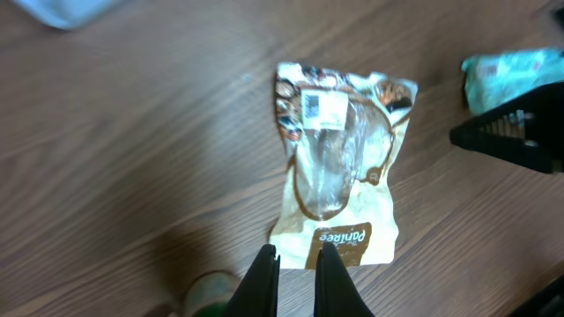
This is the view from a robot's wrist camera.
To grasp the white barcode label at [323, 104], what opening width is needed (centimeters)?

approximately 4.6cm

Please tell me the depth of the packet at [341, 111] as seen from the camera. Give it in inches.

approximately 11.7in

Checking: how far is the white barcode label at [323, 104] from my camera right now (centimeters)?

approximately 29.4cm

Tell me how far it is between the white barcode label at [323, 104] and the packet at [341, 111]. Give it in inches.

approximately 0.8in

